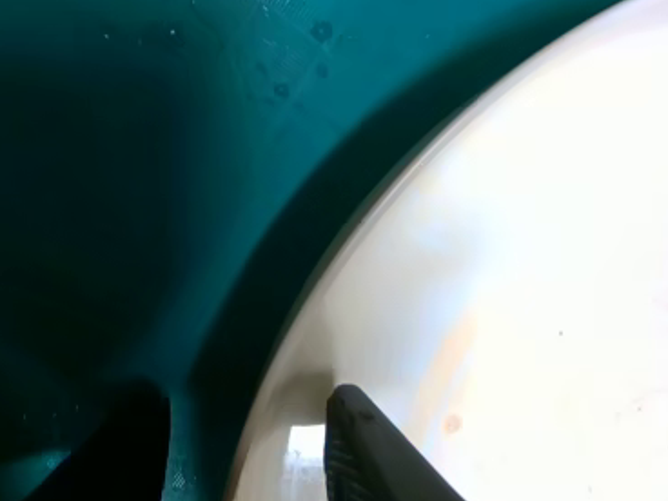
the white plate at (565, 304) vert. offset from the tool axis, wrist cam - up 0.3 inches
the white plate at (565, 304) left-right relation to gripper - right
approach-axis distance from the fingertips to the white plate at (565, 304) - 0.7 inches
